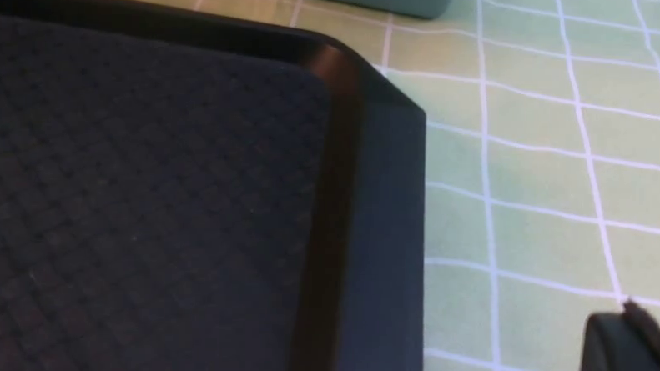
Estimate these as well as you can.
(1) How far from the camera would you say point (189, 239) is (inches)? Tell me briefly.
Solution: It's 10.1 inches away.
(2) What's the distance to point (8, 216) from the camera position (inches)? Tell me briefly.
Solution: I'd estimate 10.0 inches.
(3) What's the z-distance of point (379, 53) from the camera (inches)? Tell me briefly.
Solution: Somewhere near 14.1 inches.
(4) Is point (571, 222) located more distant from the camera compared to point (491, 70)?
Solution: no
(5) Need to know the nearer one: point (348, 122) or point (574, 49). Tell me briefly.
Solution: Going with point (348, 122).
